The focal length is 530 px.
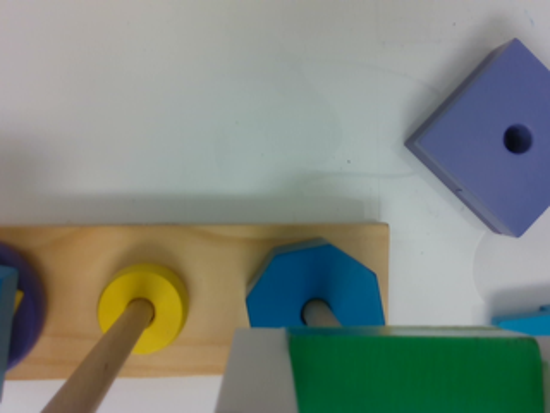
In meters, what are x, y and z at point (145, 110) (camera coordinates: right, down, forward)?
(-0.077, -0.056, 0.311)

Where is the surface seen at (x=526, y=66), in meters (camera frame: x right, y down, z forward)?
(0.139, -0.077, 0.296)

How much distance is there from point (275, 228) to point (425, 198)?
0.095m

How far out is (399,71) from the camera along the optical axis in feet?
1.043

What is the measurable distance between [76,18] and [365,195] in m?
0.198

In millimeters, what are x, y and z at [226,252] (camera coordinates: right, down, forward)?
(-29, 27, 302)

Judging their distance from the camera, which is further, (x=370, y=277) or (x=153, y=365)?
(x=153, y=365)

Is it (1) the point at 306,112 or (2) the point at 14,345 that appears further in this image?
(1) the point at 306,112

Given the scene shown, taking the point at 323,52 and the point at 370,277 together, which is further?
the point at 323,52

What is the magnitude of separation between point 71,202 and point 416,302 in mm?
216

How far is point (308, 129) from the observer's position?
12.48 inches

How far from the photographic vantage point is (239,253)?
303mm

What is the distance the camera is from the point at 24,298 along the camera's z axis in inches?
11.03

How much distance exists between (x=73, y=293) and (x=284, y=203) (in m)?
0.131

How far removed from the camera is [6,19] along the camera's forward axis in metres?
0.304

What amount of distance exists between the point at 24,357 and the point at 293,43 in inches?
9.11

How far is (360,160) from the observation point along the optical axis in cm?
32.0

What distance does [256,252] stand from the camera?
0.996ft

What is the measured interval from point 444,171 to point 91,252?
0.671 feet

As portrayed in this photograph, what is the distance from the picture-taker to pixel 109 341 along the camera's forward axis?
0.707 ft

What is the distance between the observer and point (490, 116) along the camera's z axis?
29.7 cm
